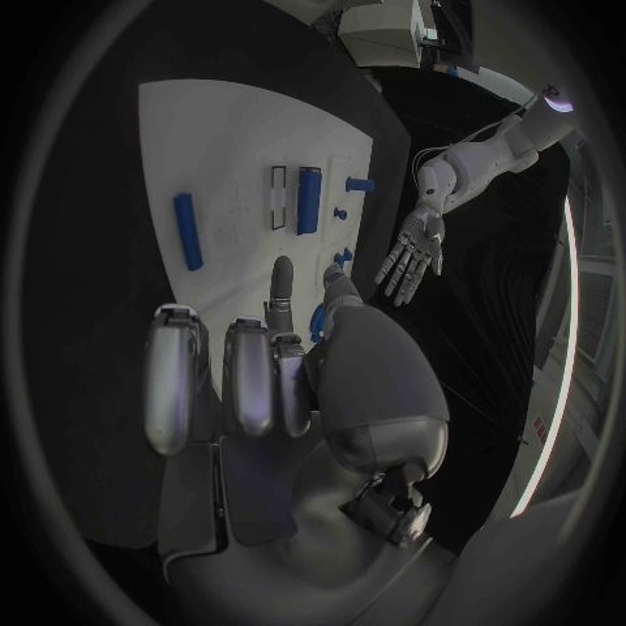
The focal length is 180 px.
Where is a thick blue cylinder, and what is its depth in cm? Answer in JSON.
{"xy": [183, 205], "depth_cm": 9.9}
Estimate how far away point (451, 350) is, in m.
0.699
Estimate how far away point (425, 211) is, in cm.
32.7
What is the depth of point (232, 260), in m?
0.171
